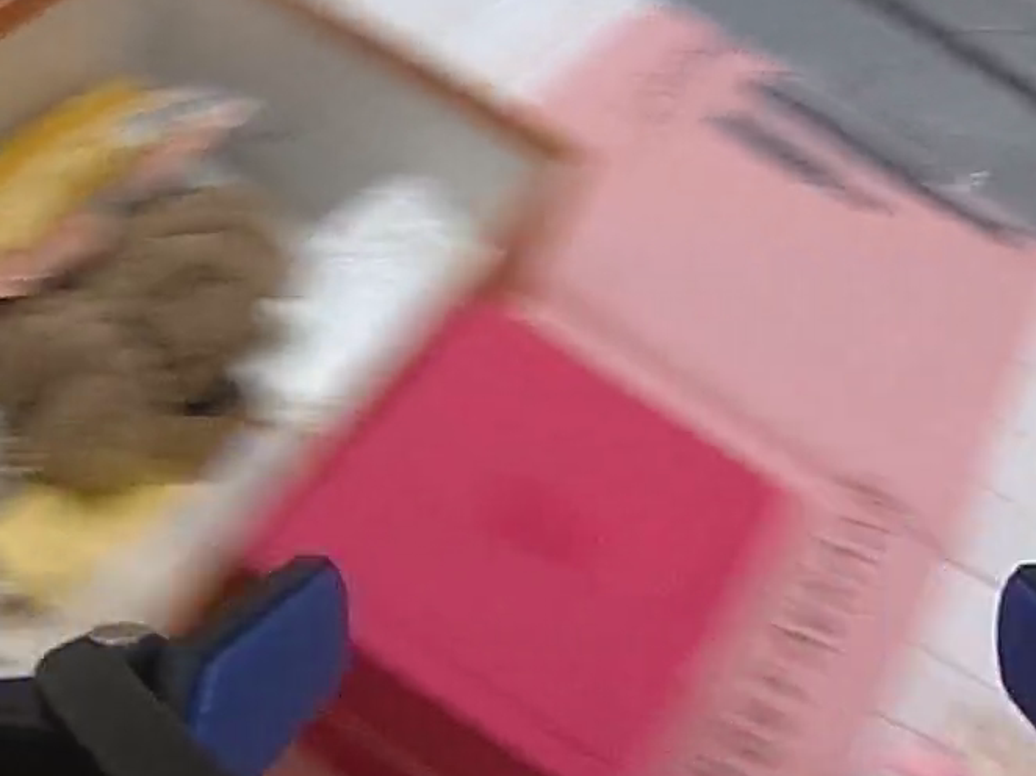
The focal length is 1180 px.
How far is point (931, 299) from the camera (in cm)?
60.2
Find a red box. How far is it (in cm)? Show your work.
Location: (542, 546)
Edge pixels: (315, 469), (676, 709)
Apparent size = √((676 − 315)² + (709 − 469)²) = 433 px
Physical size ≈ 11.4 cm
Distance = focal length × physical size ÷ apparent size = 1180 × 11.4 ÷ 433 = 31.1 cm
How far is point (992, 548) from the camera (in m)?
0.515
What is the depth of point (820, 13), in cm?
149.7
